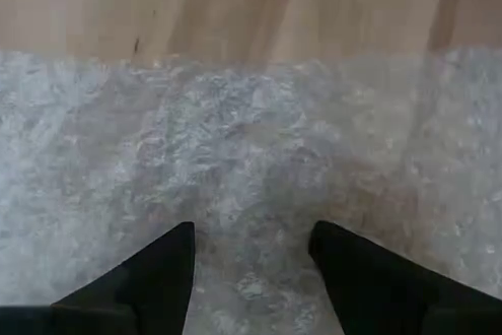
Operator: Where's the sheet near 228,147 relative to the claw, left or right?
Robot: The sheet near 228,147? left.
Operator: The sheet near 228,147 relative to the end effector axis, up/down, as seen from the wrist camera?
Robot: Around 2.7 cm up, I think.
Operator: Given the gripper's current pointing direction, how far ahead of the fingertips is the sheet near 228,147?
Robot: Close to 1.4 cm.
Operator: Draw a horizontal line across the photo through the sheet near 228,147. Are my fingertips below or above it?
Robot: In the photo, the fingertips are below the sheet near 228,147.
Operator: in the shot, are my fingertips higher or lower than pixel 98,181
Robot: In the shot, the fingertips appear lower than pixel 98,181.
